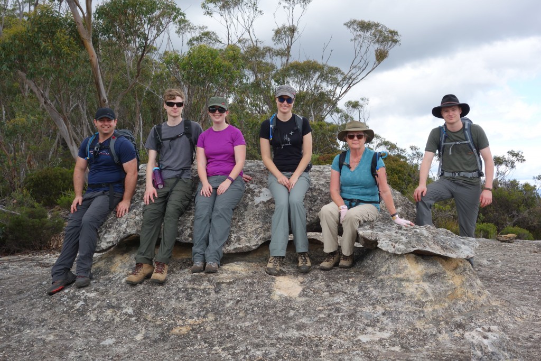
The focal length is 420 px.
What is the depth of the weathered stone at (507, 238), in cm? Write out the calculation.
Edges: (495, 238), (515, 238)
Physical size: about 37.1 cm
Size in the image = 515 - 495 = 20 px
Depth = focal length * physical size / size in the image = 420 * 37.1 / 20 = 779.1 cm
